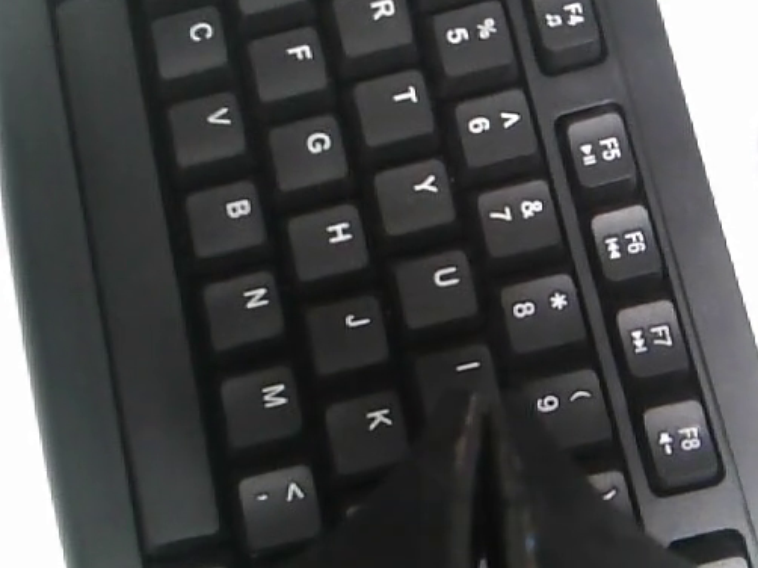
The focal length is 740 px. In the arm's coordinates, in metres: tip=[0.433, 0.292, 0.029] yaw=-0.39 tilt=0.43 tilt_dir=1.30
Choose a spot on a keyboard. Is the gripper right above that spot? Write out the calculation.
Keyboard: pixel (328, 186)
Where the gripper would land: (488, 460)
Offset right in the picture ~ -0.034 m
Offset up in the picture ~ 0.053 m
Picture right, in the arm's axes = (cos(yaw), sin(yaw)) = (cos(-0.39), sin(-0.39)) = (0.925, -0.380)
Picture up, in the arm's axes = (-sin(yaw), cos(yaw)) = (0.380, 0.925)
Move = offset right * picture right + offset up * picture up = -0.034 * (0.925, -0.380) + 0.053 * (0.380, 0.925) = (-0.011, 0.062) m
Target = tip + move = (0.433, 0.292) + (-0.011, 0.062) = (0.422, 0.354) m
Length of the move = sqrt((-0.011)**2 + 0.062**2) = 0.063 m
Lined up (within 0.02 m)? 0.063 >= 0.02, so no
